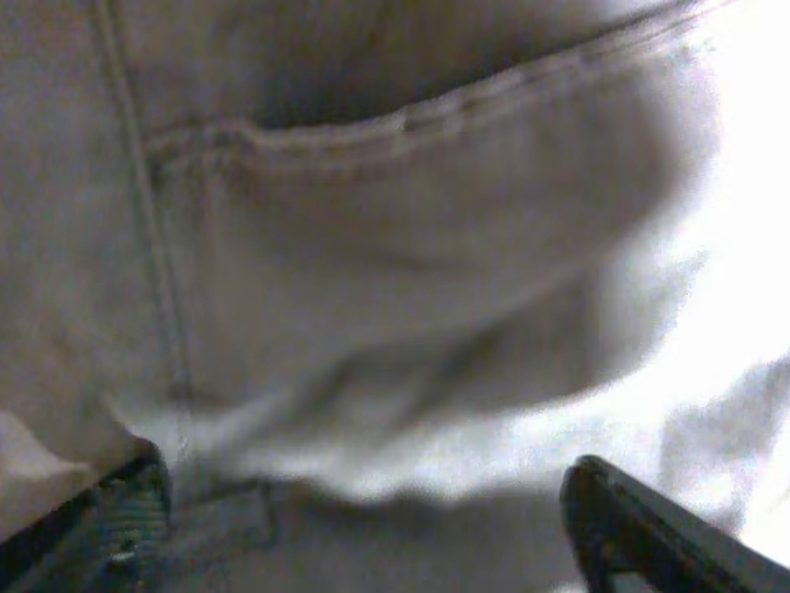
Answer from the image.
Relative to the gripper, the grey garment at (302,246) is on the left.
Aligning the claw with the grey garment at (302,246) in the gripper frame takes 12 millimetres to the left and 34 millimetres up.
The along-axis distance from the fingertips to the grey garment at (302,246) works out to 30 millimetres.
